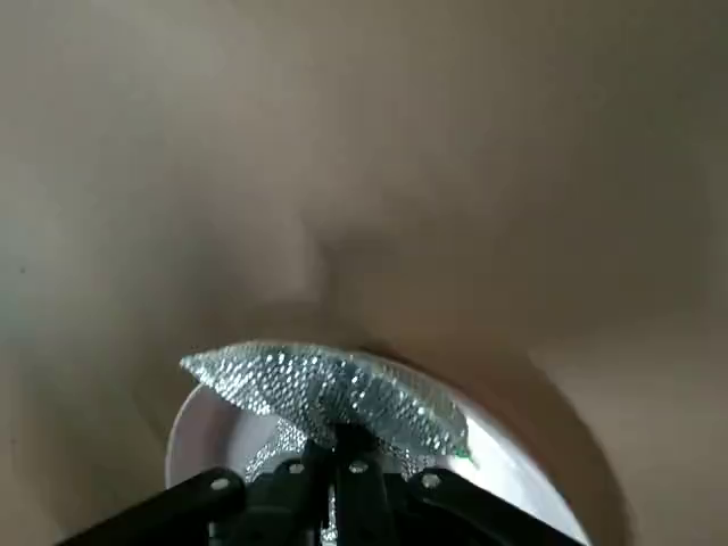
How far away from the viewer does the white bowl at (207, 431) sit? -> ~7.9 inches.
